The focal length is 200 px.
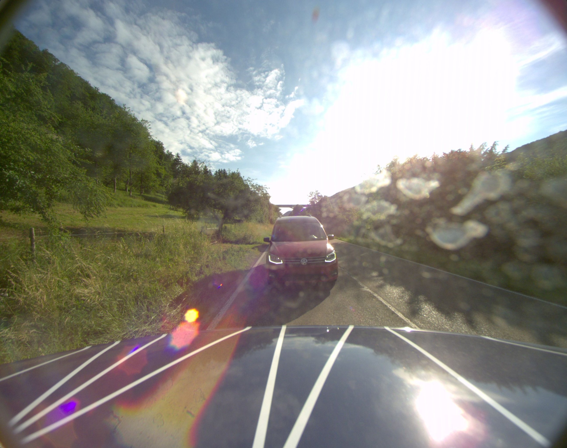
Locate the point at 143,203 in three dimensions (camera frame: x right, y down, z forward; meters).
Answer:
(-25.16, -4.03, 35.40)

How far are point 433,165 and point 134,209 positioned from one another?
36.9 m

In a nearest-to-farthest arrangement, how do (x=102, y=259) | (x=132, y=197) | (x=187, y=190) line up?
(x=102, y=259)
(x=187, y=190)
(x=132, y=197)

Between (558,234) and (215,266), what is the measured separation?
11634mm

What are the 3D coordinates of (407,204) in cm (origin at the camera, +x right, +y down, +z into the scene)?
(868, -152, 1402)

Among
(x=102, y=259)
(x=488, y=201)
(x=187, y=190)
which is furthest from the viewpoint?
(x=187, y=190)

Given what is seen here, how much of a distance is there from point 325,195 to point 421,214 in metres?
58.7

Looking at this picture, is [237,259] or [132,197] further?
[132,197]

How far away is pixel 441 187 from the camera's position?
13.1 metres

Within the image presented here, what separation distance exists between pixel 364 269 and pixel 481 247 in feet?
25.5

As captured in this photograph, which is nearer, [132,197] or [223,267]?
[223,267]

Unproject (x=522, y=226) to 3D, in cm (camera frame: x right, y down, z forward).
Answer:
(940, 0, 786)

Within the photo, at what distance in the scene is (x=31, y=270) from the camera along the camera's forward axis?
308 centimetres

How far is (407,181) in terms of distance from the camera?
13.9 meters

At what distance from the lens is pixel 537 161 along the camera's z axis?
25.5 ft

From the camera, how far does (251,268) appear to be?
7.75 metres

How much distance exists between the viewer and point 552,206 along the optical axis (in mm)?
6645

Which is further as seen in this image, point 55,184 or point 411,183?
point 411,183

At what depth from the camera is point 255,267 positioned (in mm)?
7858

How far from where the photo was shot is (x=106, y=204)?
7.38m

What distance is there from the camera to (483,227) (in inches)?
349

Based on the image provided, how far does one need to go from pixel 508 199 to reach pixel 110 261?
13.9m

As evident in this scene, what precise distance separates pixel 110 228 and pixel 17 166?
37.1 feet
